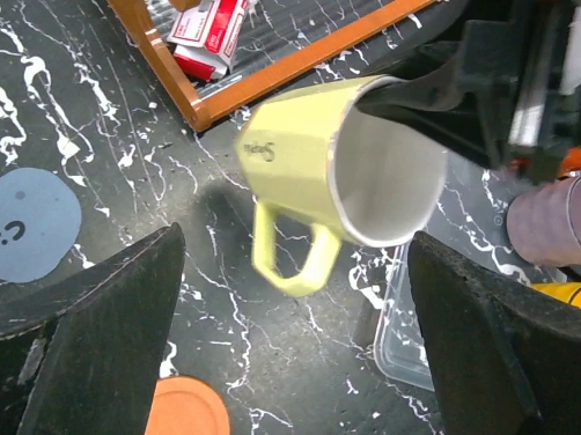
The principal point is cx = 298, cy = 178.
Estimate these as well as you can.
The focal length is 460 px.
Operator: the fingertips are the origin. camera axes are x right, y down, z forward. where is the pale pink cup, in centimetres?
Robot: [26.6, 2.2, 27.9]
